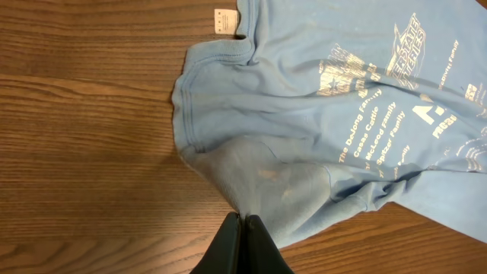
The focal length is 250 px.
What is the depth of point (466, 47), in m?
0.36
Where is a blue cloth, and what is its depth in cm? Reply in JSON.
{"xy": [319, 114], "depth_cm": 29.8}
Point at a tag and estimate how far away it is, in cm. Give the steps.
Pixel: (221, 21)
Endpoints: (214, 22), (238, 22)
Apparent span = 238 − 214 = 24 px
True span ≈ 2.6 cm
Distance from the camera = focal length × true span ÷ apparent span = 250 × 2.6 ÷ 24 = 27.1 cm
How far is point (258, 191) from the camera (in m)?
0.26
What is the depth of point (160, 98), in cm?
25.9
